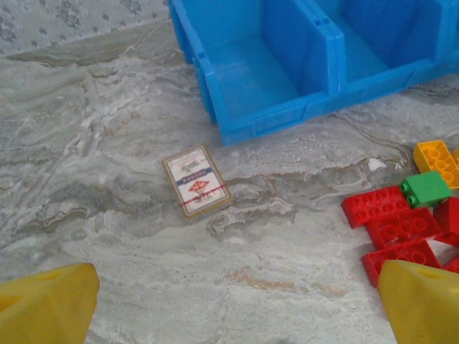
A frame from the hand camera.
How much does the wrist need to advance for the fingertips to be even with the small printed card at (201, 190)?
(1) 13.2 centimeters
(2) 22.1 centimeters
(2)
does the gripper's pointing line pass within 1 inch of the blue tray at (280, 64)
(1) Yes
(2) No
(2)
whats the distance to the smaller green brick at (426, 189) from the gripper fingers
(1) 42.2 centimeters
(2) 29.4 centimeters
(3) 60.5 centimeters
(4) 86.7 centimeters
(2)
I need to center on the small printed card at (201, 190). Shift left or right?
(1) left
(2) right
(1)
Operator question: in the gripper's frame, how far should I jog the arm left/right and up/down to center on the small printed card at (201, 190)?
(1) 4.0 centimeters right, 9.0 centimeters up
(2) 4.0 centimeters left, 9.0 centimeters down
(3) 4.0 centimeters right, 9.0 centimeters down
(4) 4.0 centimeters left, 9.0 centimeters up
(2)
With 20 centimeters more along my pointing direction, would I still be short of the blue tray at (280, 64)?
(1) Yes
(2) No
(1)
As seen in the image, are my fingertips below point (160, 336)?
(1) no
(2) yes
(1)
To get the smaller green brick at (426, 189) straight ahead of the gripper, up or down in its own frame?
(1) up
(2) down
(2)
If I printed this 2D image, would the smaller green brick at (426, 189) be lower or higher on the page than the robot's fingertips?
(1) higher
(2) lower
(1)
